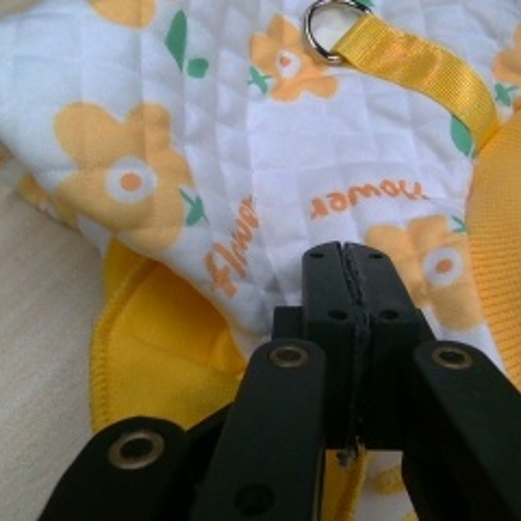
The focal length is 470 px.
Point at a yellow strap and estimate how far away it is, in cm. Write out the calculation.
Location: (391, 55)
Opposite edges: (353, 28), (496, 119)
Size in the image = sqrt((496 - 353)^2 + (119 - 28)^2) = 169 px
Real size: about 5.2 cm
Depth = focal length * real size / size in the image = 470 * 5.2 / 169 = 14.5 cm
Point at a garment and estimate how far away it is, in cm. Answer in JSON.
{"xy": [220, 153], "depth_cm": 11.2}
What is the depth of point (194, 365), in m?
0.10
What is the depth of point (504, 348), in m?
0.10
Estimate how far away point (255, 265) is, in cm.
10.0
